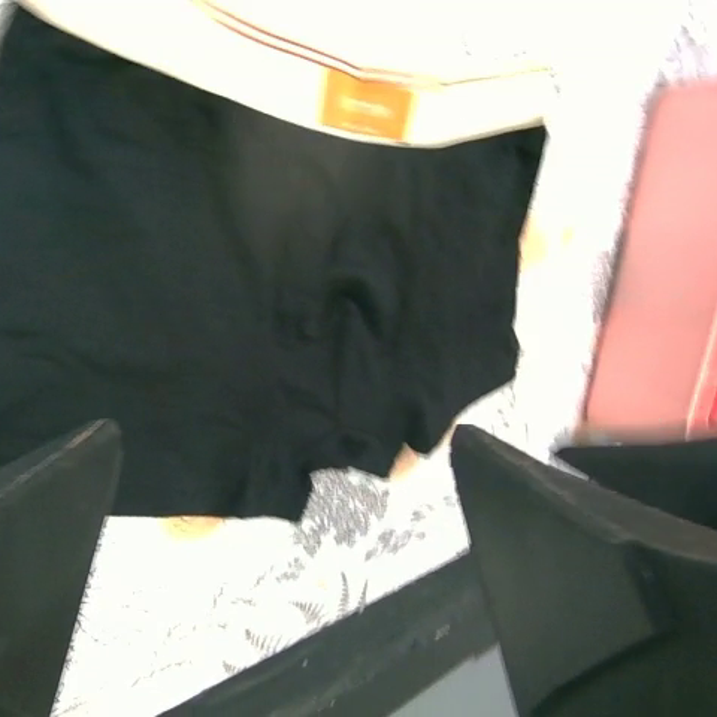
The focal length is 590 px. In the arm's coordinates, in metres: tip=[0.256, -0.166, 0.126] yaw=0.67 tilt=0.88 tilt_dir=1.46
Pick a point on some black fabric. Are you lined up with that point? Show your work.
Black fabric: at (281, 299)
Spot straight below the gripper: (110, 349)
Error right in the image ≈ 0.079 m
Error up in the image ≈ 0.011 m
Image right, in the arm's axes = (cos(yaw), sin(yaw)) = (cos(0.67), sin(0.67)) = (0.784, 0.621)
Image up, in the arm's axes = (-sin(yaw), cos(yaw)) = (-0.621, 0.784)
Move = error right × image right + error up × image up = 0.079 × (0.784, 0.621) + 0.011 × (-0.621, 0.784) = (0.055, 0.058) m
Goal = tip + move = (0.256, -0.166) + (0.055, 0.058) = (0.311, -0.108) m
Length of the move = √(0.055² + 0.058²) = 0.080 m
Lined up (within 0.02 m)? 0.080 ≥ 0.02, so no
